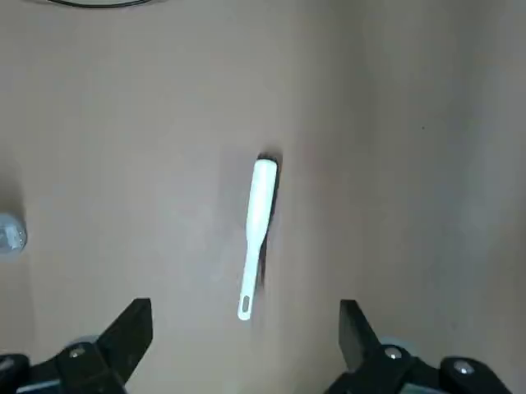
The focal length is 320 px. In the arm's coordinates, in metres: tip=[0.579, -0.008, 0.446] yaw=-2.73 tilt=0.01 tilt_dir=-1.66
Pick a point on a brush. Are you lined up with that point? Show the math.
Brush: pixel (256, 222)
Where the gripper would land: (262, 204)
Offset right in the image ≈ -0.009 m
Offset up in the image ≈ -0.031 m
Image right, in the arm's axes = (cos(yaw), sin(yaw)) = (cos(-2.73), sin(-2.73)) = (-0.916, -0.400)
Image up, in the arm's axes = (-sin(yaw), cos(yaw)) = (0.400, -0.916)
Move = offset right × image right + offset up × image up = -0.009 × (-0.916, -0.400) + (-0.031) × (0.400, -0.916) = (-0.004, 0.032) m
Goal = tip + move = (0.579, -0.008) + (-0.004, 0.032) = (0.575, 0.024) m
Length of the move = √((-0.004)² + 0.032²) = 0.032 m
Lined up (within 0.02 m)? 0.032 ≥ 0.02, so no
